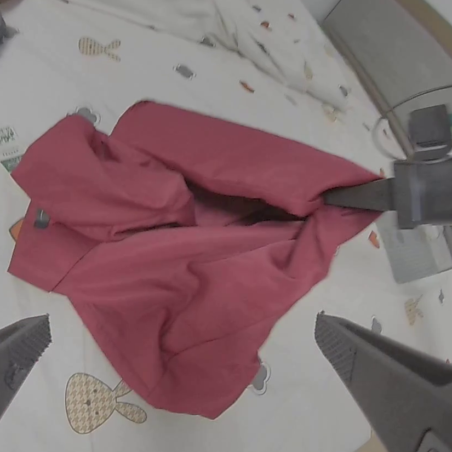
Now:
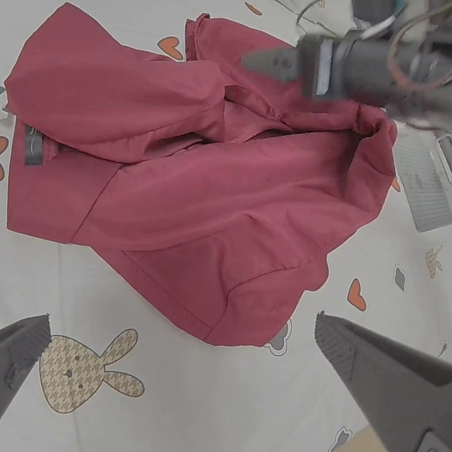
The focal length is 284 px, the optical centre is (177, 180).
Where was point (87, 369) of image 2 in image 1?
[103, 400]
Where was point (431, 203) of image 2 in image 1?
[413, 255]
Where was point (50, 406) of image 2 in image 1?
[72, 428]
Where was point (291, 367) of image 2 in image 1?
[271, 403]
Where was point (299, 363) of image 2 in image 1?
[278, 400]
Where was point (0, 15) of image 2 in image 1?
[31, 101]
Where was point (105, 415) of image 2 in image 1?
[115, 436]
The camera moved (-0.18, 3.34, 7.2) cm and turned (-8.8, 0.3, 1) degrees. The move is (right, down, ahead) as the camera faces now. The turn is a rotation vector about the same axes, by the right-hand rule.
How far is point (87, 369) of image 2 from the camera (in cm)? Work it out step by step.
Match in image 1: (103, 400)
Lens distortion: too large to triangulate
Depth ≈ 18.7 cm
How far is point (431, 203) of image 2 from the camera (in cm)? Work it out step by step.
Match in image 1: (413, 255)
Lens distortion: too large to triangulate
Depth ≈ 50.9 cm
